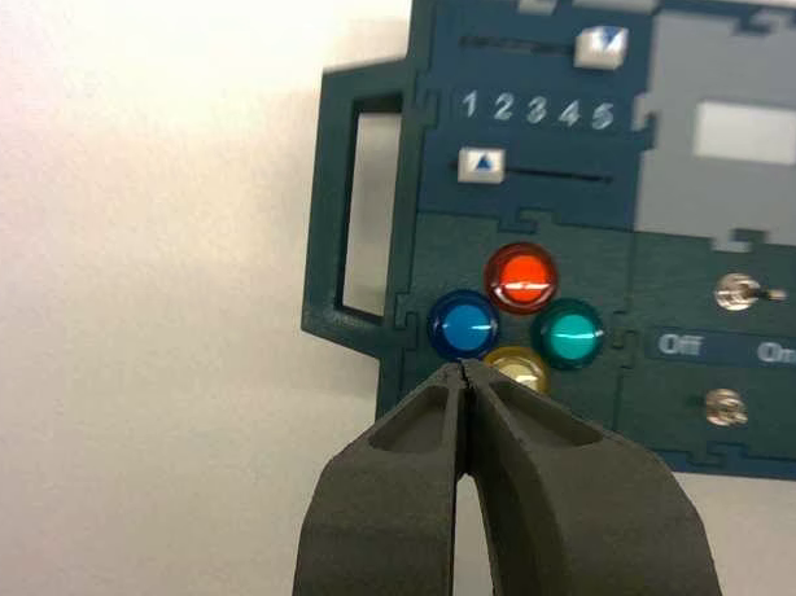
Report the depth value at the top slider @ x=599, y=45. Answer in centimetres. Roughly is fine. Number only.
24
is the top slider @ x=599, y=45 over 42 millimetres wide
No.
